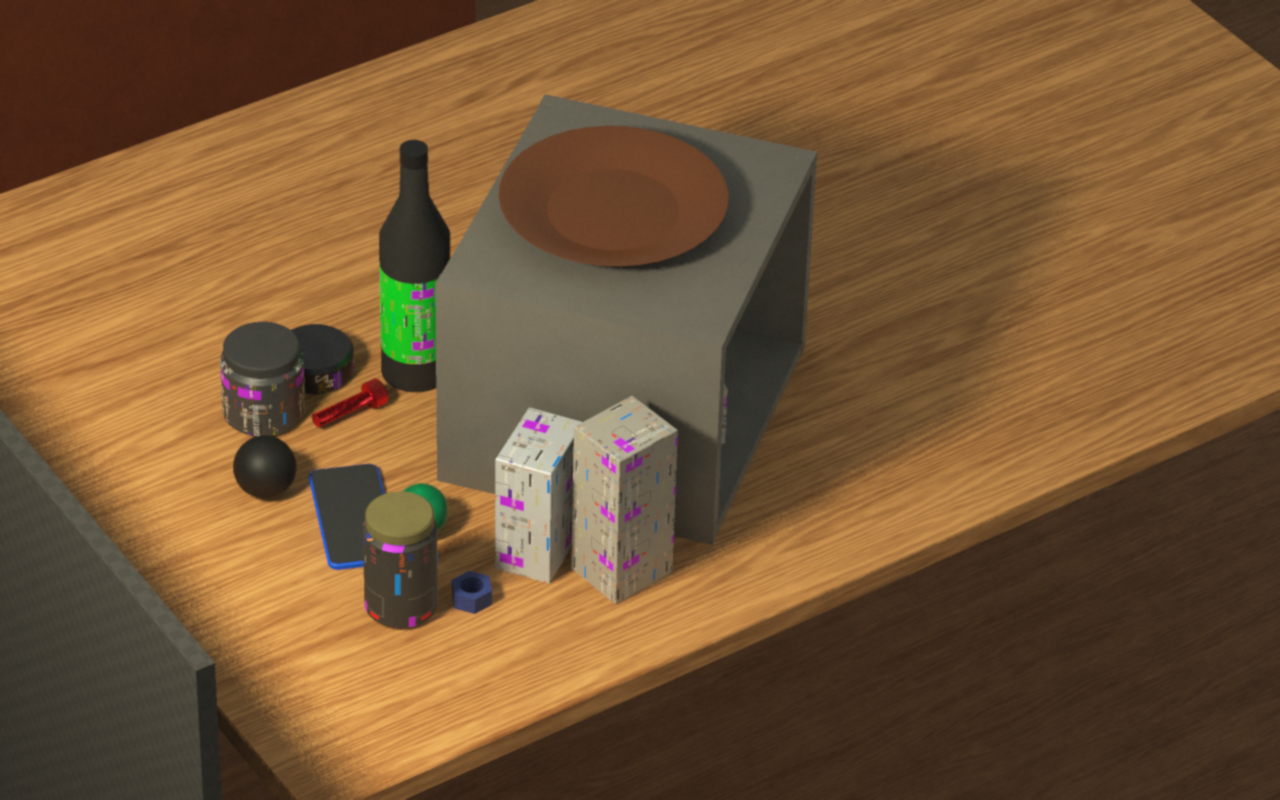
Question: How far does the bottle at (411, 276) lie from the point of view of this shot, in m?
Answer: 4.7 m

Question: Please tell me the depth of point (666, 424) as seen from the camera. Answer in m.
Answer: 4.5 m

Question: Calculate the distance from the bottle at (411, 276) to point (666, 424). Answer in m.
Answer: 0.4 m

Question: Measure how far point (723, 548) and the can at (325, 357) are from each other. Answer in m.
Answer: 0.5 m

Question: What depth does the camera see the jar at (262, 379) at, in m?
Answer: 4.7 m

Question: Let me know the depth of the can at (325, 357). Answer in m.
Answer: 4.8 m

